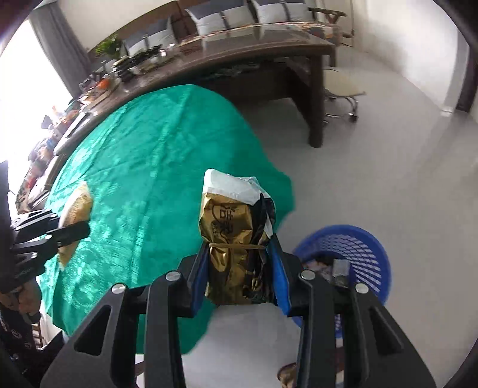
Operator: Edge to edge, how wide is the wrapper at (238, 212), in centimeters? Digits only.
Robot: 4.0
